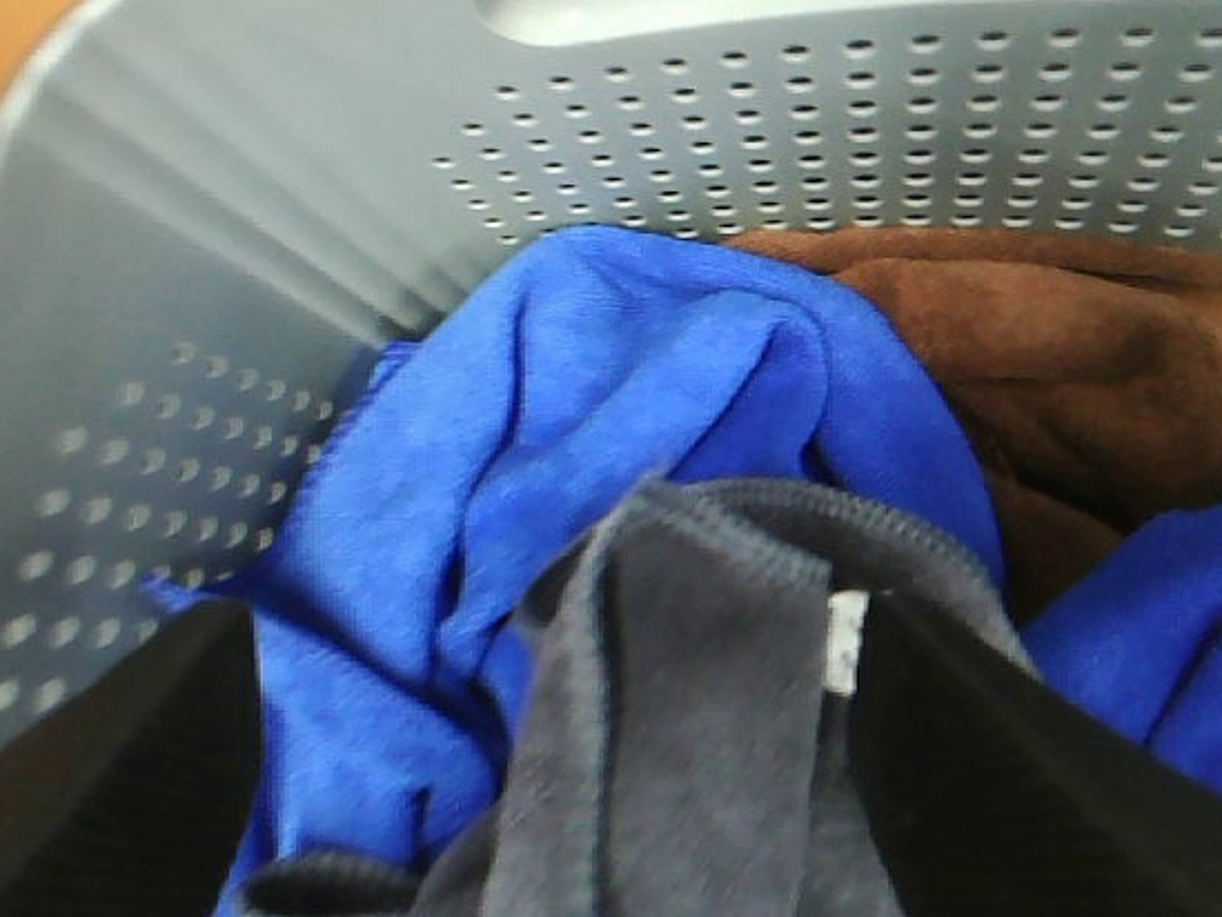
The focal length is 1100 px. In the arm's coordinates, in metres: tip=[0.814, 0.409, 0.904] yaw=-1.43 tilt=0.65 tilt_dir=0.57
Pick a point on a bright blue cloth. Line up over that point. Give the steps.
Bright blue cloth: pixel (582, 415)
Going straight down, the gripper lands at: (605, 669)
Error right in the picture ~ -0.021 m
Error up in the picture ~ 0.048 m
Picture right, in the arm's axes = (cos(yaw), sin(yaw)) = (cos(-1.43), sin(-1.43)) = (0.140, -0.990)
Picture up, in the arm's axes = (-sin(yaw), cos(yaw)) = (0.990, 0.140)
Move = error right * picture right + error up * picture up = -0.021 * (0.140, -0.990) + 0.048 * (0.990, 0.140) = (0.045, 0.028) m
Target = tip + move = (0.814, 0.409) + (0.045, 0.028) = (0.859, 0.437) m
Length of the move = sqrt(0.045**2 + 0.028**2) = 0.053 m
Already lined up (within 0.02 m)? 0.053 >= 0.02, so no
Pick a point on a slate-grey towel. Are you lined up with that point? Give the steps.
Slate-grey towel: pixel (700, 757)
Going straight down, the gripper lands at: (605, 669)
Error right in the picture ~ 0.011 m
Error up in the picture ~ -0.011 m
Picture right, in the arm's axes = (cos(yaw), sin(yaw)) = (cos(-1.43), sin(-1.43)) = (0.140, -0.990)
Picture up, in the arm's axes = (-sin(yaw), cos(yaw)) = (0.990, 0.140)
Move = error right * picture right + error up * picture up = 0.011 * (0.140, -0.990) + (-0.011) * (0.990, 0.140) = (-0.009, -0.012) m
Target = tip + move = (0.814, 0.409) + (-0.009, -0.012) = (0.805, 0.397) m
Length of the move = sqrt((-0.009)**2 + (-0.012)**2) = 0.015 m
Lined up (within 0.02 m)? 0.015 < 0.02, so yes
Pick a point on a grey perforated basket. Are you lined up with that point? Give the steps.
Grey perforated basket: pixel (265, 192)
Going straight down, the gripper lands at: (605, 669)
Error right in the picture ~ -0.074 m
Error up in the picture ~ 0.086 m
Picture right, in the arm's axes = (cos(yaw), sin(yaw)) = (cos(-1.43), sin(-1.43)) = (0.140, -0.990)
Picture up, in the arm's axes = (-sin(yaw), cos(yaw)) = (0.990, 0.140)
Move = error right * picture right + error up * picture up = -0.074 * (0.140, -0.990) + 0.086 * (0.990, 0.140) = (0.075, 0.085) m
Target = tip + move = (0.814, 0.409) + (0.075, 0.085) = (0.889, 0.494) m
Length of the move = sqrt(0.075**2 + 0.085**2) = 0.113 m
Lined up (within 0.02 m)? 0.113 >= 0.02, so no
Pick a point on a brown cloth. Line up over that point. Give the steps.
Brown cloth: pixel (1047, 370)
Going straight down, the gripper lands at: (605, 669)
Error right in the picture ~ 0.071 m
Error up in the picture ~ 0.060 m
Picture right, in the arm's axes = (cos(yaw), sin(yaw)) = (cos(-1.43), sin(-1.43)) = (0.140, -0.990)
Picture up, in the arm's axes = (-sin(yaw), cos(yaw)) = (0.990, 0.140)
Move = error right * picture right + error up * picture up = 0.071 * (0.140, -0.990) + 0.060 * (0.990, 0.140) = (0.069, -0.062) m
Target = tip + move = (0.814, 0.409) + (0.069, -0.062) = (0.883, 0.347) m
Length of the move = sqrt(0.069**2 + (-0.062)**2) = 0.093 m
Already lined up (within 0.02 m)? 0.093 >= 0.02, so no
